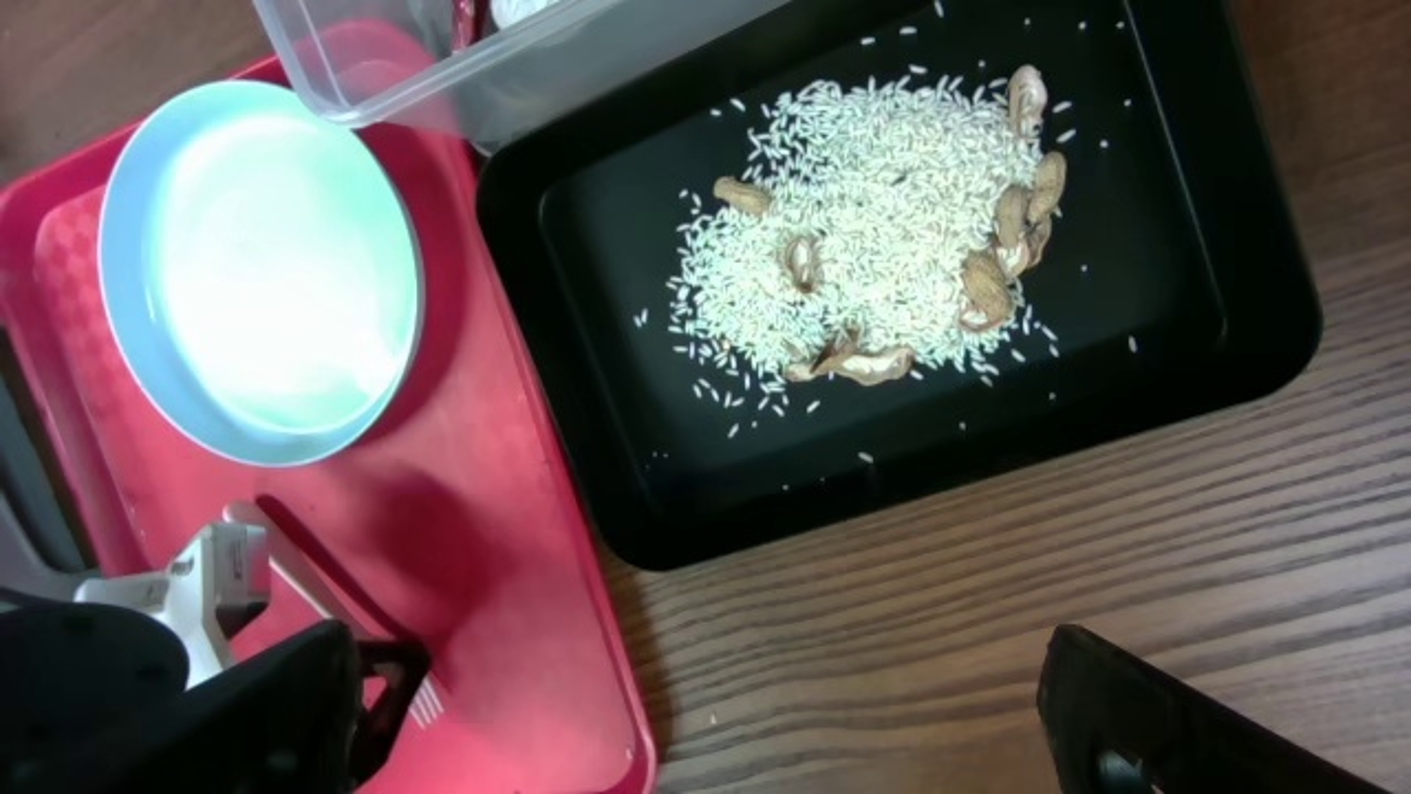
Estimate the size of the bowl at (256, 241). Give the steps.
Real size ≈ 18.3 cm
Edges: (171, 99), (345, 447)
Apparent size = √((345 - 171)² + (447 - 99)²) = 389 px
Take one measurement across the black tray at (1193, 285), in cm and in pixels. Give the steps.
Real size ≈ 27.3 cm
Edges: (529, 346), (1260, 129)
Apparent size = √((1260 - 529)² + (346 - 129)²) = 763 px
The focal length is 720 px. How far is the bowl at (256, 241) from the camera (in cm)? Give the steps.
Depth = focal length × real size / apparent size = 720 × 18.3 / 389 = 33.9 cm
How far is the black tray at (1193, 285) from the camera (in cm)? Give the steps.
Depth = focal length × real size / apparent size = 720 × 27.3 / 763 = 25.8 cm
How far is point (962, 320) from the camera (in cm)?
28.7
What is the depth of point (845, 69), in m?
0.285
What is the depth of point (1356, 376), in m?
0.263
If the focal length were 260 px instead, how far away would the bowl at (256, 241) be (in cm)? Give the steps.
Depth = focal length × real size / apparent size = 260 × 18.3 / 389 = 12.2 cm
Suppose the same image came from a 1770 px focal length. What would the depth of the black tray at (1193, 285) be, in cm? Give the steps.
Depth = focal length × real size / apparent size = 1770 × 27.3 / 763 = 63.3 cm
